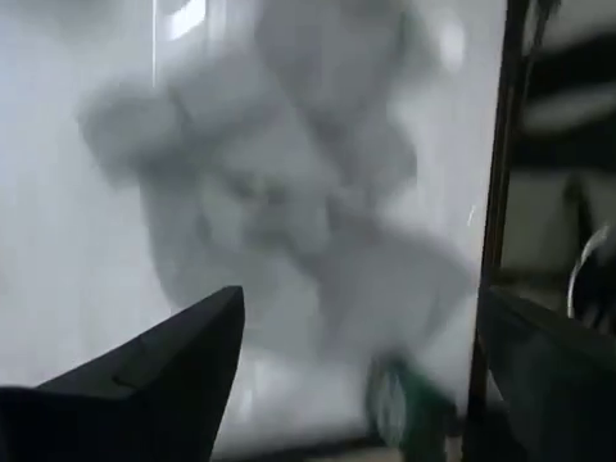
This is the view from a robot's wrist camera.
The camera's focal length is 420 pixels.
[INFO] the point at (290, 96) depth estimate: 12 in
[INFO] measured depth of the point at (17, 179): 11 in
[INFO] less depth (the point at (564, 366) vs the point at (119, 239)): the point at (564, 366)
[INFO] point-to-point distance the point at (17, 179)–the point at (299, 34): 8 in
